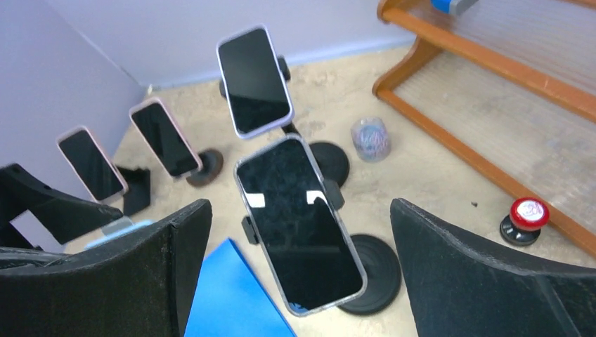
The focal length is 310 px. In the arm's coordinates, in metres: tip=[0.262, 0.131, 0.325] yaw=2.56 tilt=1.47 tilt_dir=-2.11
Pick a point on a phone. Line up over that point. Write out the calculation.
Phone: at (319, 274)
Where the gripper would land: (360, 270)
Gap right in the image: about -0.035 m
Gap up in the image: about 0.000 m
Image right, in the arm's axes = (cos(yaw), sin(yaw)) = (cos(2.56), sin(2.56)) = (-0.836, 0.549)
Image up, in the arm's axes = (-sin(yaw), cos(yaw)) = (-0.549, -0.836)
Move = gap right * image right + gap up * image up = -0.035 * (-0.836, 0.549) + 0.000 * (-0.549, -0.836) = (0.029, -0.019) m
New position = tip + move = (0.262, 0.131) + (0.029, -0.019) = (0.291, 0.112) m
Distance to move = sqrt(0.029^2 + (-0.019)^2) = 0.035 m
Lined up to begin with (within 0.02 m)? 0.035 >= 0.02, so no
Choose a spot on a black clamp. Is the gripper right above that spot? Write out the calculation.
Black clamp: at (334, 194)
Where the gripper would land: (360, 270)
Gap right in the image: about -0.010 m
Gap up in the image: about 0.057 m
Image right, in the arm's axes = (cos(yaw), sin(yaw)) = (cos(2.56), sin(2.56)) = (-0.836, 0.549)
Image up, in the arm's axes = (-sin(yaw), cos(yaw)) = (-0.549, -0.836)
Move = gap right * image right + gap up * image up = -0.010 * (-0.836, 0.549) + 0.057 * (-0.549, -0.836) = (-0.023, -0.053) m
New position = tip + move = (0.262, 0.131) + (-0.023, -0.053) = (0.239, 0.078) m
Distance to move = sqrt((-0.023)^2 + (-0.053)^2) = 0.058 m
Lined up (within 0.02 m)? 0.058 >= 0.02, so no
